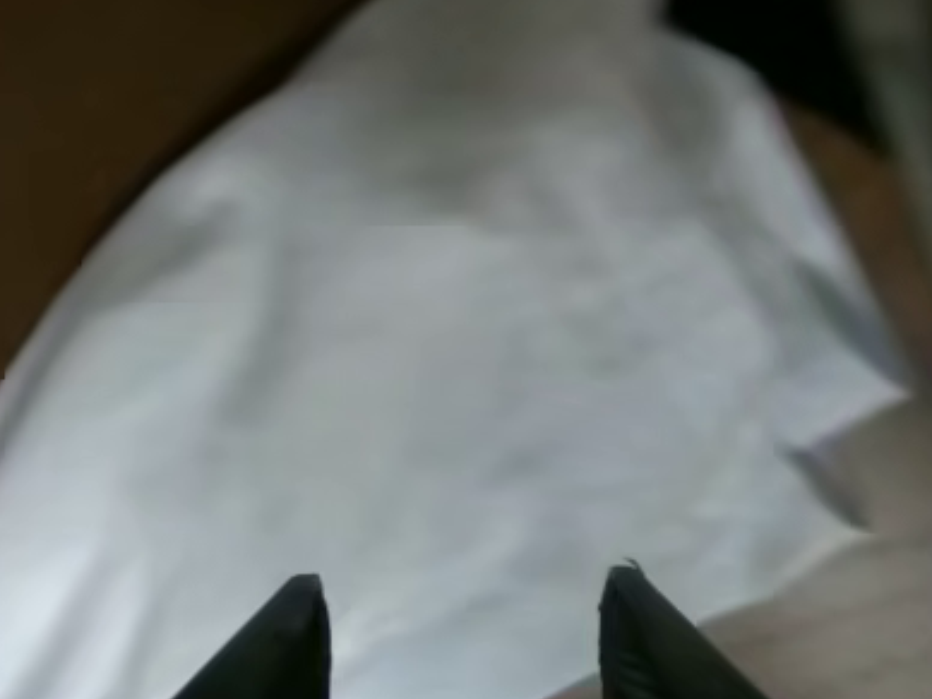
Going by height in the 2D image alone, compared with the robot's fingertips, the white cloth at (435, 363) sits higher.
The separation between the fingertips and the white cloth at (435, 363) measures 4 in.
